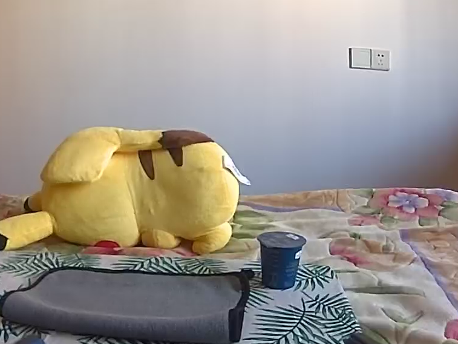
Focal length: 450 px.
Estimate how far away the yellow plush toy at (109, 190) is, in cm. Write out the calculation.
True size ~ 21.1 cm
Edge pixels: (109, 240), (110, 128)
Size in the image = sqrt((110 - 109)**2 + (240 - 128)**2) = 112 px
Depth = focal length * true size / size in the image = 450 * 21.1 / 112 = 84.8 cm
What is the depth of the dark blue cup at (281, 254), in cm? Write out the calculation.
True size ~ 7.9 cm
Edge pixels: (281, 231), (281, 289)
Size in the image = 289 - 231 = 58 px
Depth = focal length * true size / size in the image = 450 * 7.9 / 58 = 61.3 cm
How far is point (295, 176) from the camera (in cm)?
177.1
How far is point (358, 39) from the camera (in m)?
1.567
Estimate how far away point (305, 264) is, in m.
0.687
